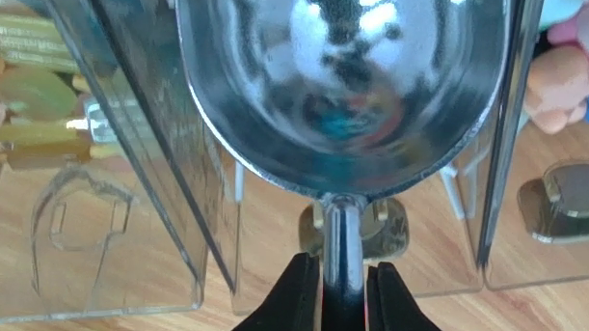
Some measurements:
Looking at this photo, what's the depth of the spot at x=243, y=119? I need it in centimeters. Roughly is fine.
12 centimeters
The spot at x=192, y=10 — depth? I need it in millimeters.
118 millimeters
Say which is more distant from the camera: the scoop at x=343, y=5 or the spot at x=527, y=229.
the spot at x=527, y=229
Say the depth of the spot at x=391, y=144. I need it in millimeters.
119 millimeters
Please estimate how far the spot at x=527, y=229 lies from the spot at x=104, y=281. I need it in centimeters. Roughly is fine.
14 centimeters
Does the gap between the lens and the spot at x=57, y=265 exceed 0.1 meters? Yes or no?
yes
